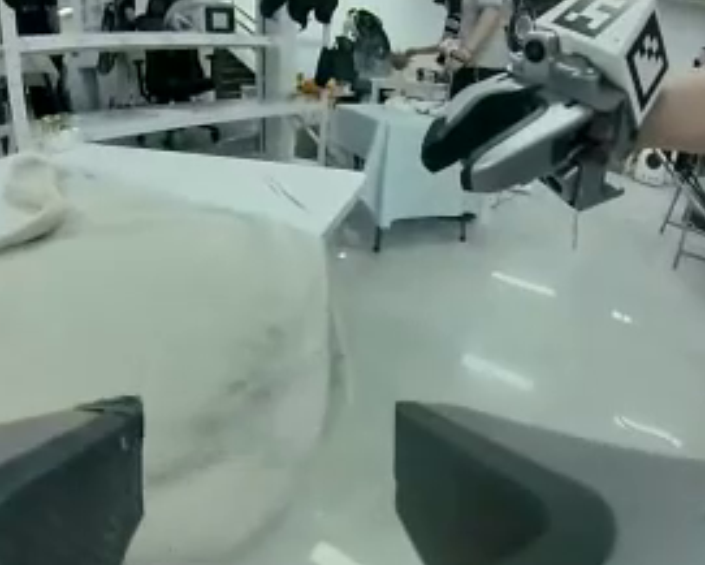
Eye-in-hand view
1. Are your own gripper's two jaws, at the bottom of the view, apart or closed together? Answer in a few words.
Apart, with a gap between
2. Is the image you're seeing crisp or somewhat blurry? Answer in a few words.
Somewhat blurry
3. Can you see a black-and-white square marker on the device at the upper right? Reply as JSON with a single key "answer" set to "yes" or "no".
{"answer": "yes"}
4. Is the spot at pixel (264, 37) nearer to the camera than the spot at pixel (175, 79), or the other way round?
spot at pixel (264, 37)
